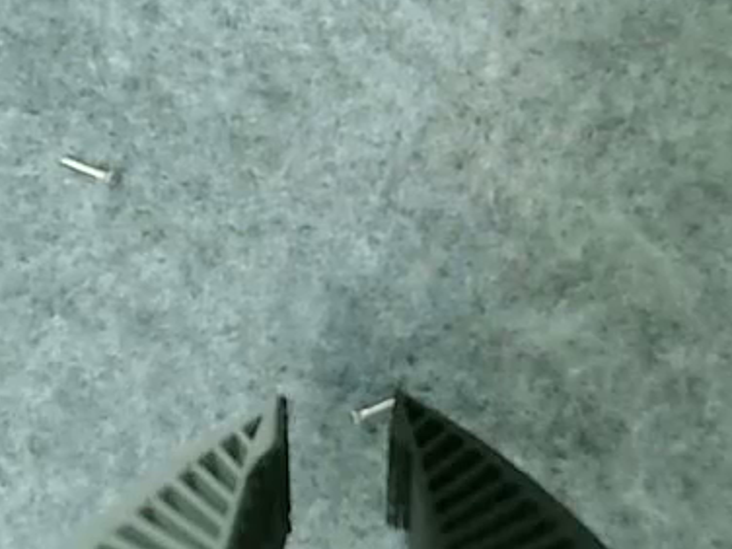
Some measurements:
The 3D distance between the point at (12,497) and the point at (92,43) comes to 2.6 inches.
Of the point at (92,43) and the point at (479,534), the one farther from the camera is the point at (92,43).
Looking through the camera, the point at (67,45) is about 4.9 inches away.
